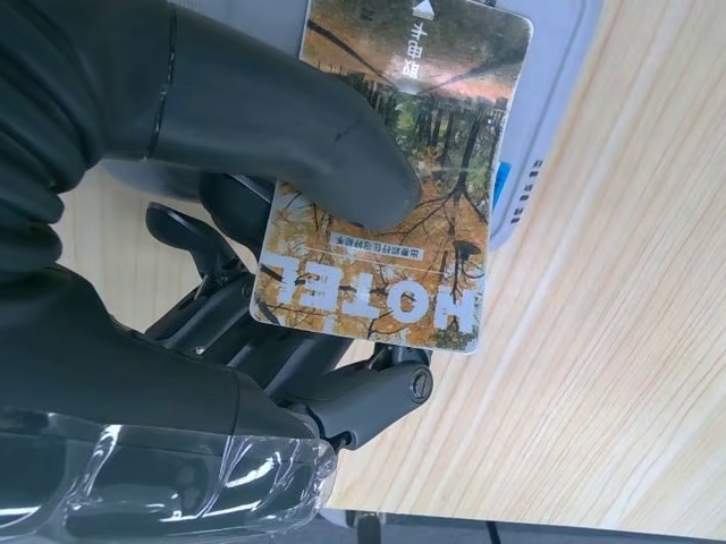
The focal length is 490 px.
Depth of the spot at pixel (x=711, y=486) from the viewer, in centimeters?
24.1
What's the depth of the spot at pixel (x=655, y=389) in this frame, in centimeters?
20.7
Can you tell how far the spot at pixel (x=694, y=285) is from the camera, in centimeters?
18.1
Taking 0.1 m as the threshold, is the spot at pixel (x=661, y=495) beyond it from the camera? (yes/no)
yes
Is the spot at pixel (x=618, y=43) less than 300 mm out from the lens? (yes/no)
yes
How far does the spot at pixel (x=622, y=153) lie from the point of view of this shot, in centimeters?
15.6
